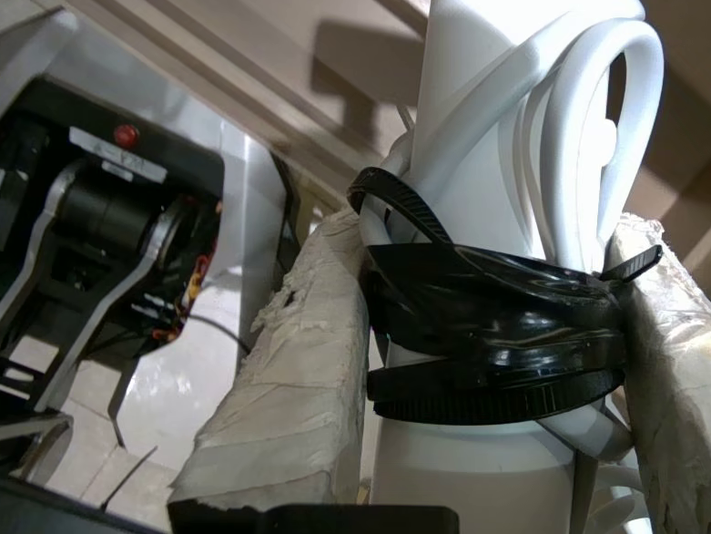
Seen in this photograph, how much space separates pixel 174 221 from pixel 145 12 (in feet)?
0.89

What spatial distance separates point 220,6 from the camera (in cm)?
75.1

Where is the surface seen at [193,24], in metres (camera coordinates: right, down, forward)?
(-0.200, -0.304, 0.760)

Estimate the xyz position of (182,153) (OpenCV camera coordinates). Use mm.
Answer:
(-231, -154, 832)

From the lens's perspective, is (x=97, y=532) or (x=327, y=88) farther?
(x=327, y=88)

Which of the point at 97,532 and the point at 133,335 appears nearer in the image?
the point at 97,532

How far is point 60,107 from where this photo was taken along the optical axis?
83.3cm

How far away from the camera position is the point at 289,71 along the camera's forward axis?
76.8cm

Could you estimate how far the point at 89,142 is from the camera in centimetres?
84.3

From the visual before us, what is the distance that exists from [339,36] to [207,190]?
0.915 feet

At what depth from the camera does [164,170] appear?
2.761ft

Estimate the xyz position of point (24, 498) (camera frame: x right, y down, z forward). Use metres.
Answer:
(-0.214, 0.151, 0.415)

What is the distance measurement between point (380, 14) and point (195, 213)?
37.7cm

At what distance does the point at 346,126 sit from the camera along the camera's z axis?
0.77 meters

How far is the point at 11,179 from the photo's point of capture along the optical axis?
2.820 feet

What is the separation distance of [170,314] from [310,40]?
1.509 ft

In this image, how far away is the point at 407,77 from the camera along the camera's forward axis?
756 mm

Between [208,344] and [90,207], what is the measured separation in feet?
0.87

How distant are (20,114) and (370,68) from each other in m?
0.47

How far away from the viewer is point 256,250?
0.87 meters
